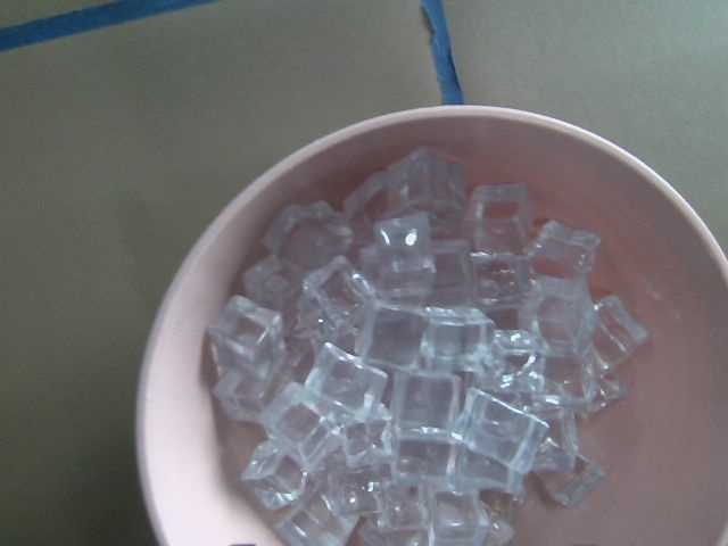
Depth to the point at (514,460), please. I need it in centimeters.
Somewhere near 18.9 cm.
Does the point at (180,322) lie beyond 7 cm of the camera?
yes
What's the additional depth of the point at (345,69) compared with the point at (458,461) in centimeters?
The point at (345,69) sits 6.0 cm further back.
Which object, the point at (142,88) or the point at (609,264), has more distance to the camera?
The point at (142,88), I'd say.
What's the depth to the point at (547,273) in centimeters?
Depth: 21.4 cm.
Give an estimate of the distance between the point at (142,88) and the point at (609,264). I need it in centimeters.
They're about 22.5 cm apart.
